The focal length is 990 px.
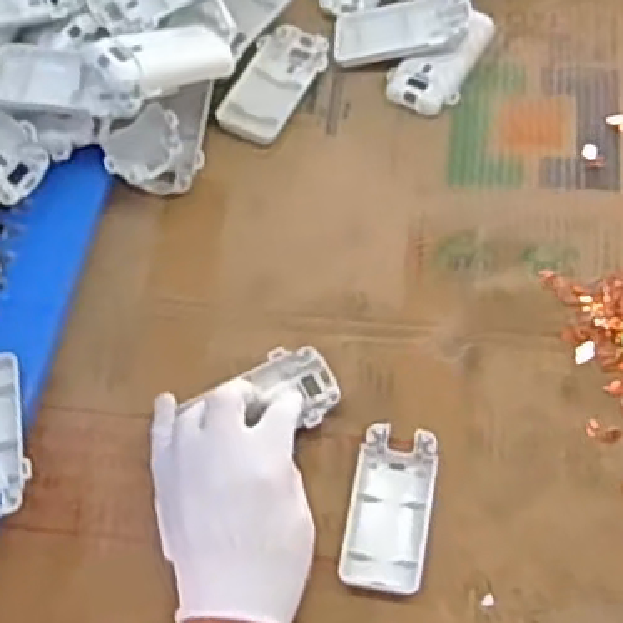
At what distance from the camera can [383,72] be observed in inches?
27.34

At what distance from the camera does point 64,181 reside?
0.624m

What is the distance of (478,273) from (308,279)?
0.352ft

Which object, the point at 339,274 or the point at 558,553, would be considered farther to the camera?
the point at 339,274

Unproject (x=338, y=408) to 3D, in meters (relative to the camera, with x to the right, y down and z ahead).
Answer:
(0.016, 0.058, 0.588)

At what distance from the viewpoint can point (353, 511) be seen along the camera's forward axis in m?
0.556

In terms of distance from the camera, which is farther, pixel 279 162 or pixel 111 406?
pixel 279 162

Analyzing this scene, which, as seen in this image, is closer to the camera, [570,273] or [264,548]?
[264,548]

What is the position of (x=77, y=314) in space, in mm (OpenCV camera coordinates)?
(-146, 2, 622)

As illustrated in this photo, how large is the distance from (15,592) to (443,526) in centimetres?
24.5

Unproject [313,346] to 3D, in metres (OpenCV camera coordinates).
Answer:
(0.001, 0.021, 0.600)

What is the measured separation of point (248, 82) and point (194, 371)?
0.217 metres

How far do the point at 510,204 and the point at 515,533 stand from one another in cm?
21.6

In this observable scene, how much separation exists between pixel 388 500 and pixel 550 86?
0.314 meters

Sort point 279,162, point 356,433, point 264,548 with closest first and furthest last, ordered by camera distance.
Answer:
point 264,548
point 356,433
point 279,162

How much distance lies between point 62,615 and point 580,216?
399 mm

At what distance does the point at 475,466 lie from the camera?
22.57 inches

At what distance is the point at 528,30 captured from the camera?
0.712 m

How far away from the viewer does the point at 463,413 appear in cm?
58.8

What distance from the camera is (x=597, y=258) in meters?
0.626

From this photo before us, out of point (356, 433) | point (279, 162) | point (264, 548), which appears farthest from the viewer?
point (279, 162)

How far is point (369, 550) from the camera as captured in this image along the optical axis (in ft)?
1.789

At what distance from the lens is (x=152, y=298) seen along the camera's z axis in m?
0.628
